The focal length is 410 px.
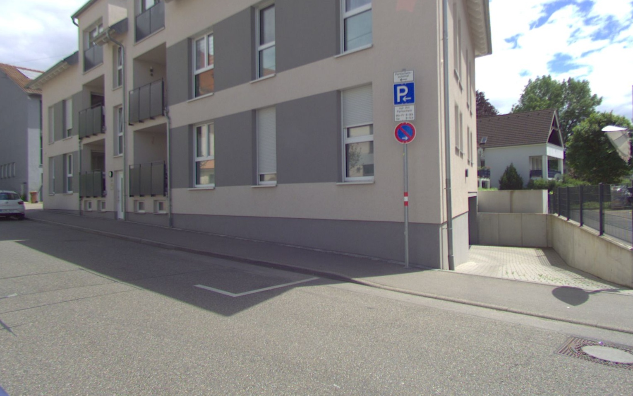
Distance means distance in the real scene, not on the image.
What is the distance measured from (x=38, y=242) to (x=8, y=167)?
34.3 metres

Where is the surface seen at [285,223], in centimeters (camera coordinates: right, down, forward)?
(-81, 65, 1087)

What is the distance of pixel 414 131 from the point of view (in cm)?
797

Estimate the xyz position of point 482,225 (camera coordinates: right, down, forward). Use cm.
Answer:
(781, 123, 1942)

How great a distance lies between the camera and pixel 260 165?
1171cm

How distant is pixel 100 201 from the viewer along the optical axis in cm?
1920

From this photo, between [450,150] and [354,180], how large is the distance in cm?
236

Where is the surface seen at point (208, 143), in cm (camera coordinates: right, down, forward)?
(-355, -173, 1357)

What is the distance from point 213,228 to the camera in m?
13.1

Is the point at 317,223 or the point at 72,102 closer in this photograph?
the point at 317,223

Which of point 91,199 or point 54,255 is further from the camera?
point 91,199

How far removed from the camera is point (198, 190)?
13574 mm

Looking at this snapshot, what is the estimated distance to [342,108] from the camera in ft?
31.6

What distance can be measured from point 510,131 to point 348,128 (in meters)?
48.1

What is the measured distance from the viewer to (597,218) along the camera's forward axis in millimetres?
9903

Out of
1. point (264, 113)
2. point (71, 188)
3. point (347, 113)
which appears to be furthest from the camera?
point (71, 188)

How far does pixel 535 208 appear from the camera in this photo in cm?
1840

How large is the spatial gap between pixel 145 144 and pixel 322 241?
1075cm

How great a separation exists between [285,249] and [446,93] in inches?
198

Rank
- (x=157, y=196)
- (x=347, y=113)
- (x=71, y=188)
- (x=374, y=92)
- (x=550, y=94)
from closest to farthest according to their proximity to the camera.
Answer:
(x=374, y=92)
(x=347, y=113)
(x=157, y=196)
(x=71, y=188)
(x=550, y=94)

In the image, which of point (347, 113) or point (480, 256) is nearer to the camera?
point (347, 113)

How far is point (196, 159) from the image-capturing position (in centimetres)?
1402

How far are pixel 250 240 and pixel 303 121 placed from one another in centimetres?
365
